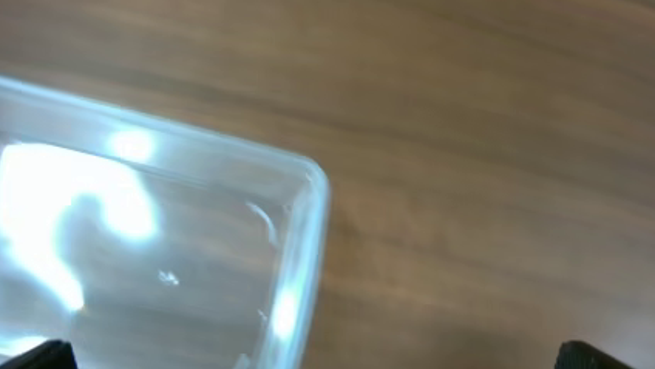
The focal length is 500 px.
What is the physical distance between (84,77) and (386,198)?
0.915 ft

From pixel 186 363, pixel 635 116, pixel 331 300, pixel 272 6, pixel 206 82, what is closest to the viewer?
pixel 186 363

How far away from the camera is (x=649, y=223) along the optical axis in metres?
0.486

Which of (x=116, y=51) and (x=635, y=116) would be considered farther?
(x=635, y=116)

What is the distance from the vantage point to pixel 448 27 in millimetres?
501

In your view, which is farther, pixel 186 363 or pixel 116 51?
pixel 116 51

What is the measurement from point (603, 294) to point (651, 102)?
0.214 meters

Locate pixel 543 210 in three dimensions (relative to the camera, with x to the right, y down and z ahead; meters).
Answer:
(0.200, 0.025, 0.468)

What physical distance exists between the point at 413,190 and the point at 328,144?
0.283ft

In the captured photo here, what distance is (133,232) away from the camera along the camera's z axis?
0.396 meters

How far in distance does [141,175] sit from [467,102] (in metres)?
0.304

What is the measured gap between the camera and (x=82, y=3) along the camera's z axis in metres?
0.437

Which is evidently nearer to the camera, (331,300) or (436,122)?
(331,300)

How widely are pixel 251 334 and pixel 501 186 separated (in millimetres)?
261

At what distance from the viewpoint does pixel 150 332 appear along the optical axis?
1.246 ft

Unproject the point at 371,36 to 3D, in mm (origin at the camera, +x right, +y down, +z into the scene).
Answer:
(42, -142, 482)

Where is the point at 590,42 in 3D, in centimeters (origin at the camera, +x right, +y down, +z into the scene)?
(27.7, -14.9, 52.9)

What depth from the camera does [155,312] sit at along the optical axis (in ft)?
1.259

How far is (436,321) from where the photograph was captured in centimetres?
42.3

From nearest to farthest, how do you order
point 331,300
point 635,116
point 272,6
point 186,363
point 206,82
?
point 186,363 < point 331,300 < point 206,82 < point 272,6 < point 635,116

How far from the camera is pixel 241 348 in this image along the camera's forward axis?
389mm

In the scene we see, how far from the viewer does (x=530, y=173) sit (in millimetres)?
476

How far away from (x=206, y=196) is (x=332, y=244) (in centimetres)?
11.3
